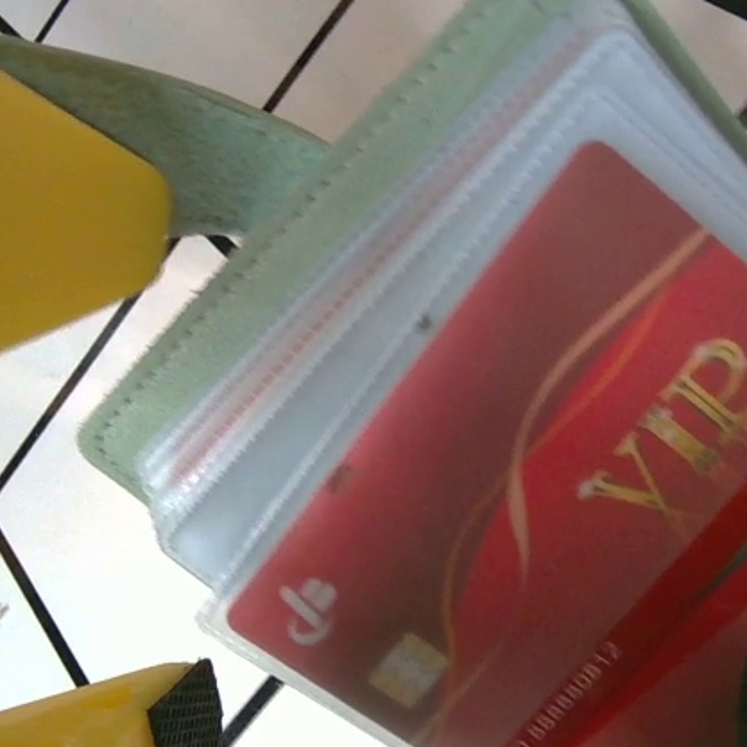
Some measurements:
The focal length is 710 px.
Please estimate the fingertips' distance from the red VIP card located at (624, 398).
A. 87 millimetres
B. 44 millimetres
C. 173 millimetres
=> B
